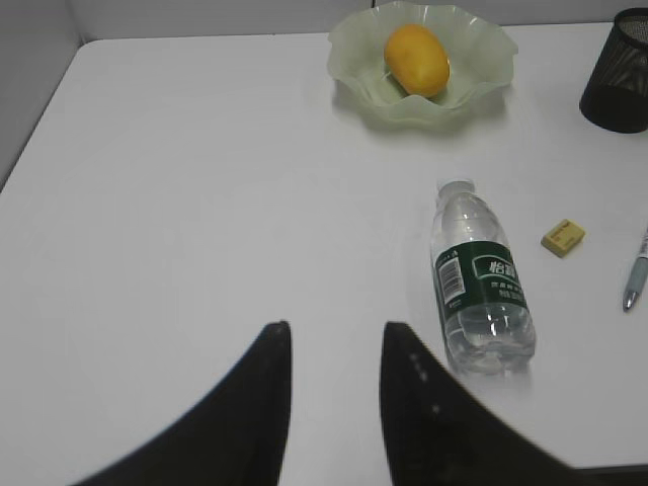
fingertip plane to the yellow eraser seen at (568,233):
31.0 cm
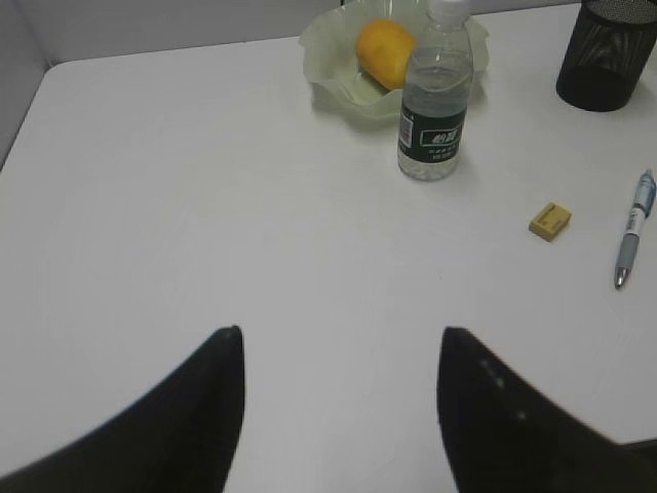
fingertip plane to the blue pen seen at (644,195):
33.9 cm
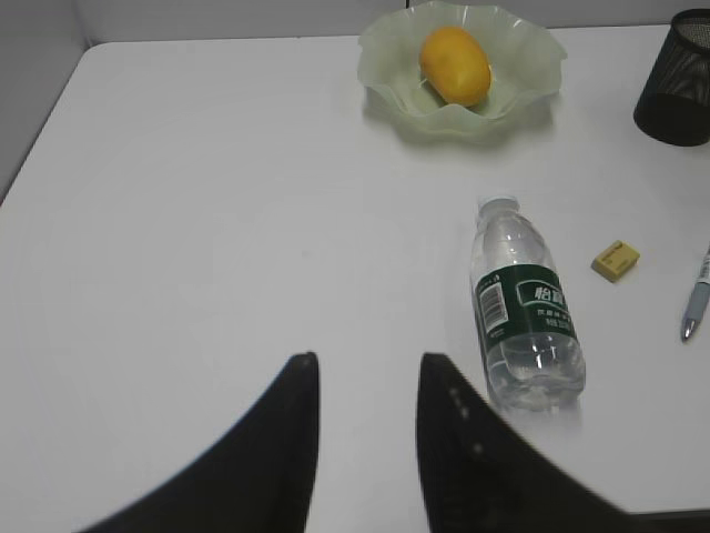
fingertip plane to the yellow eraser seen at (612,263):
30.4 cm
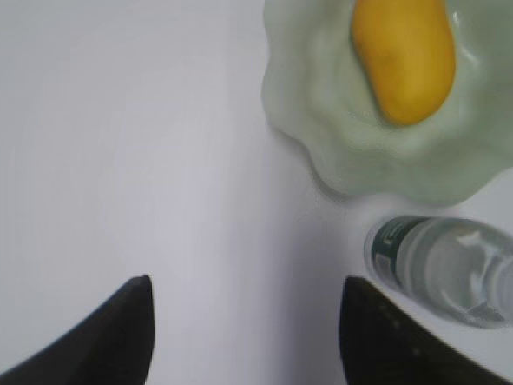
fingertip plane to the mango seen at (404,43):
20.6 cm
